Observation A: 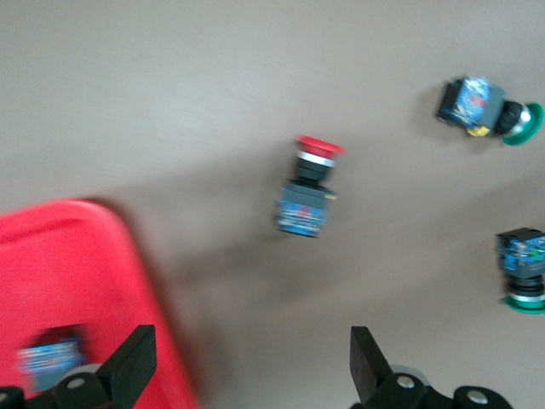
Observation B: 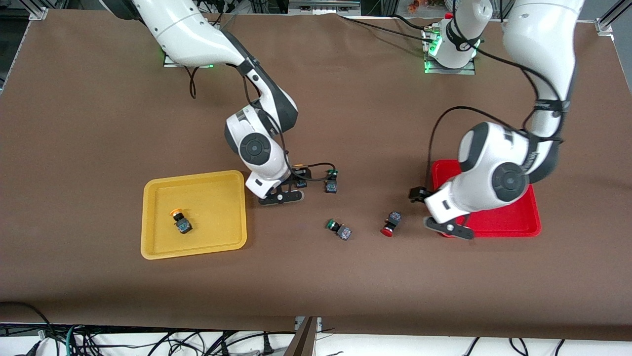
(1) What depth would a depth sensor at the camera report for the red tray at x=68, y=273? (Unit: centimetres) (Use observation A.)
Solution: Roughly 27.2 cm
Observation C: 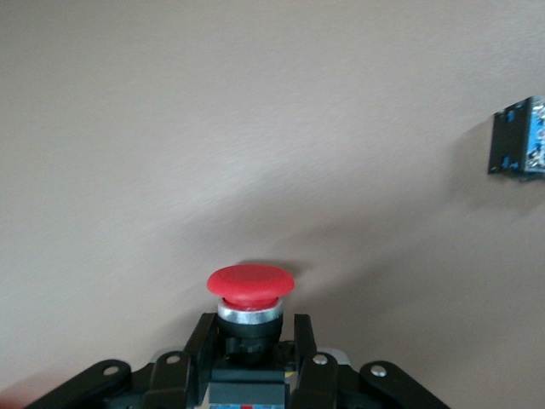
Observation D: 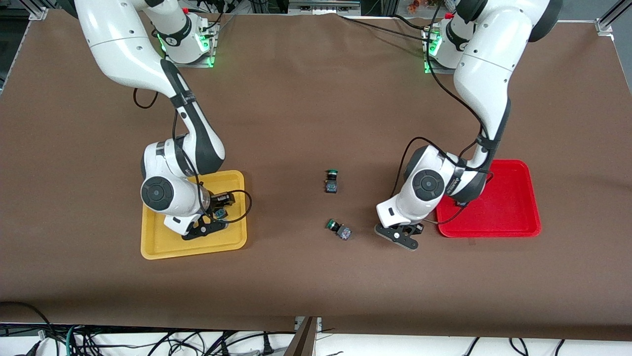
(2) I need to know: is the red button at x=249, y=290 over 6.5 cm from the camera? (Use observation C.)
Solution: Yes
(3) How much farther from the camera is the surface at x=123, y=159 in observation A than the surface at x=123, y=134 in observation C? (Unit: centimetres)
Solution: 8.6 cm
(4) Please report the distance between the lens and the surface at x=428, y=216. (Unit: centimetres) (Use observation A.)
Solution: Roughly 31.3 cm
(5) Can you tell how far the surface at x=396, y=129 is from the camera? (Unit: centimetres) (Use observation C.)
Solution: Roughly 17.0 cm
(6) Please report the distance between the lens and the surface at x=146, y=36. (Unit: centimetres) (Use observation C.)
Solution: Roughly 17.3 cm
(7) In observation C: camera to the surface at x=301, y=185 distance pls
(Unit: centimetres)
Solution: Roughly 17.4 cm
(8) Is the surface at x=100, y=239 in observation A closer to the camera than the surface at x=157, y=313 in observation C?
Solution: No
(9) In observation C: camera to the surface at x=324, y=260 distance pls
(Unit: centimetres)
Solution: Roughly 17.5 cm
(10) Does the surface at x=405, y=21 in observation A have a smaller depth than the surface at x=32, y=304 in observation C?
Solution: No
